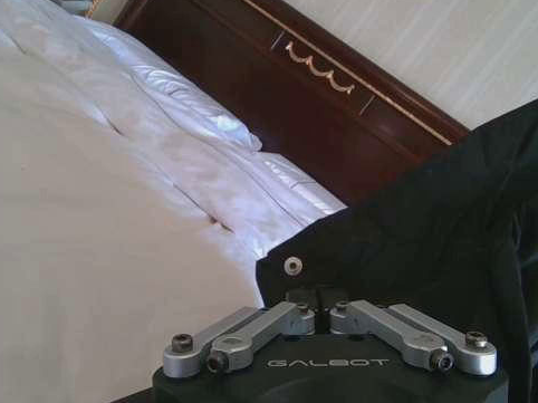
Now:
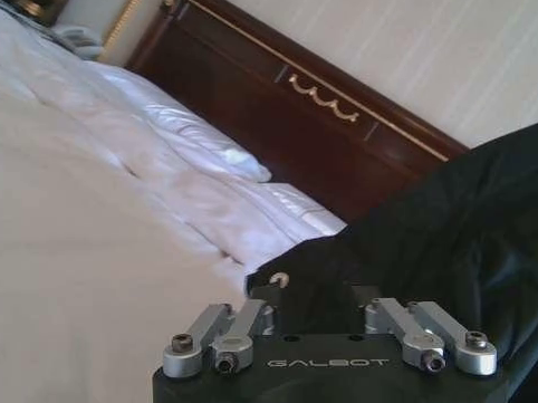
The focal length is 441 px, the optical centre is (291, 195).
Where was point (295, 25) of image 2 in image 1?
out of view
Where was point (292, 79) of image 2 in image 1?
[289, 47]
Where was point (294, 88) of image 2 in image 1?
[290, 56]
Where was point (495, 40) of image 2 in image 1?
[498, 17]
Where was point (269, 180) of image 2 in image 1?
[260, 149]
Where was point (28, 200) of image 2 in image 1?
[3, 150]
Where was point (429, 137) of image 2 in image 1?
[425, 114]
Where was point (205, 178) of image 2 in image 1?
[196, 141]
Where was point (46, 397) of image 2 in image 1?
[14, 359]
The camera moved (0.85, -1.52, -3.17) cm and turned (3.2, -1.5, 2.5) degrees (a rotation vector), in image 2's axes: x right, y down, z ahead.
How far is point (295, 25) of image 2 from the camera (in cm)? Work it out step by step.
Match in image 1: out of view, so can't triangulate
Estimated depth ≈ 201.1 cm
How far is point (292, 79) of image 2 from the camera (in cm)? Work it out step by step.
Match in image 1: (289, 47)
Lens distortion: small
Without the rotation = (289, 47) rotated by (-3.2, 1.5, -2.5) degrees = (295, 74)
Shift in y = 74 - 79 = -5 px, too small to triangulate
Estimated depth ≈ 194.3 cm
